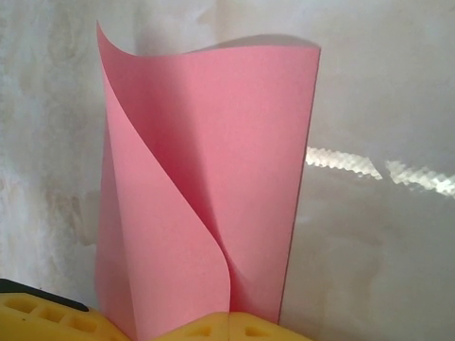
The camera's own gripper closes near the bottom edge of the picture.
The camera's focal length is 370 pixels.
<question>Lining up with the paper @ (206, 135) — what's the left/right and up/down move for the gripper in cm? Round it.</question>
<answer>1 cm left / 4 cm up</answer>
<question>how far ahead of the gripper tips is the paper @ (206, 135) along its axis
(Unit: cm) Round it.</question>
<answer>Roughly 3 cm</answer>
